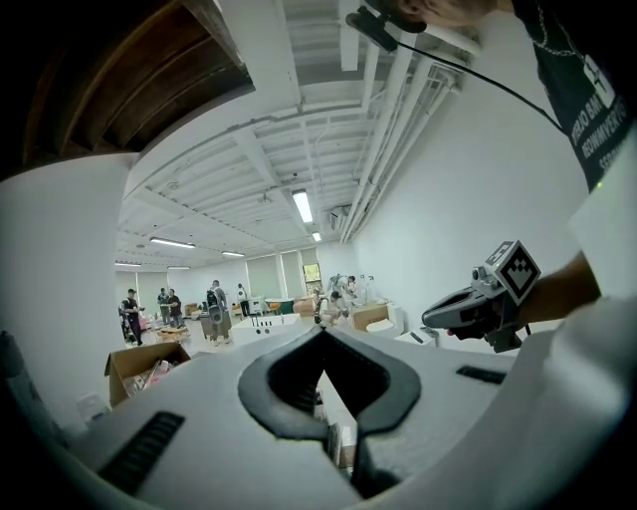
Distance to the surface at (252, 259) exceeds distance to the surface at (332, 208) by how much? Roughly is fine. Reply in plain English.

The gap is 1.4 meters.

The surface at (284, 216) or the surface at (312, 201): which one is nearer the camera? Reply in plain English.

Going with the surface at (312, 201).

How far is the surface at (394, 261) from me, looking through this camera? Roughly is fine. Reply in plain English.

Close to 2.5 meters.

What is the true 3D distance from the surface at (394, 261) to the surface at (252, 259)? Roughly is fine. Reply in plain English.

Somewhere around 4.4 meters.

What's the distance to the surface at (380, 213) from the camera position? Roughly is fine. Reply in plain English.

It's roughly 2.7 meters from the lens.

Range to the surface at (378, 310)? Roughly is fine. Reply in plain English.

I'd say 2.6 meters.

Give me the direct distance from the surface at (332, 208) to the surface at (312, 201). Roughly is fine. Reply in plain English.

My estimate is 0.7 meters.

